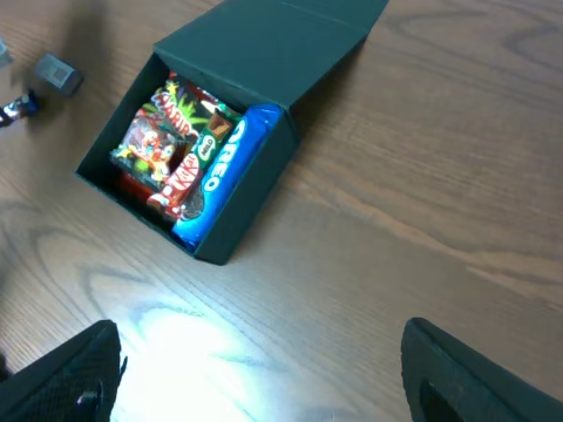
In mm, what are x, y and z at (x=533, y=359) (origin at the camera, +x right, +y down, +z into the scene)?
(231, 137, 365)

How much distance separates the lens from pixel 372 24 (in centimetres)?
48.5

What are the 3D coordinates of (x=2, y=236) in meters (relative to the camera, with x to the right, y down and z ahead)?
(-0.417, 0.038, 0.538)

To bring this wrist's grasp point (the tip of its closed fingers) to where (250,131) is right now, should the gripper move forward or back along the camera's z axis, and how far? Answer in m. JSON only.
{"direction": "forward", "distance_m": 0.307}

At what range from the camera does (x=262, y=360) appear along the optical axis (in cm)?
41.7

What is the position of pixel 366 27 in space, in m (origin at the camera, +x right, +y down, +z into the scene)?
(0.106, -0.231, 0.484)

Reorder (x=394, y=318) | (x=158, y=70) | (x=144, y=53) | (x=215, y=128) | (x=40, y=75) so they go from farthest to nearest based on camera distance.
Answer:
(x=40, y=75)
(x=144, y=53)
(x=158, y=70)
(x=215, y=128)
(x=394, y=318)

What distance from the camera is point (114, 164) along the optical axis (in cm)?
47.2

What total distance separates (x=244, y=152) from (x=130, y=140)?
0.155 metres

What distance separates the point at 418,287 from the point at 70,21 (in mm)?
671

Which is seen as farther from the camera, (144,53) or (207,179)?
(144,53)

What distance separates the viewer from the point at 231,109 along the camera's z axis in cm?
45.1

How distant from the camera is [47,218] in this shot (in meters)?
0.527

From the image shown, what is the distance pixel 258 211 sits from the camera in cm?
45.9

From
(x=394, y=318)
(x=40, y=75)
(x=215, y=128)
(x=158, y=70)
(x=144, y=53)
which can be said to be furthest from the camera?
(x=40, y=75)

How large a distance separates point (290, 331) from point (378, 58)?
34.2cm

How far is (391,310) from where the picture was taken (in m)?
0.402

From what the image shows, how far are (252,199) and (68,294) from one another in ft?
0.945

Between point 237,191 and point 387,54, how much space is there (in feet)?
0.845

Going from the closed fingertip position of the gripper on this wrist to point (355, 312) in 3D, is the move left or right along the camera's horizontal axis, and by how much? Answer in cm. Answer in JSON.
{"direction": "right", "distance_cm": 8.5}

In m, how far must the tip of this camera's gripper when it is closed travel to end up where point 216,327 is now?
0.363

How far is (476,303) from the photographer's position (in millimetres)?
386

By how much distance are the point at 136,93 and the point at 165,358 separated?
0.325m

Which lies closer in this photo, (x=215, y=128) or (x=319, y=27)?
(x=215, y=128)

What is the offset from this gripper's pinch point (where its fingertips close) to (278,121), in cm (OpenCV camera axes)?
(0.3, -12.8, 30.1)

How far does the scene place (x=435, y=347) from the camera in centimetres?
7.7

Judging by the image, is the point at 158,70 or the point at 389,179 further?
the point at 158,70
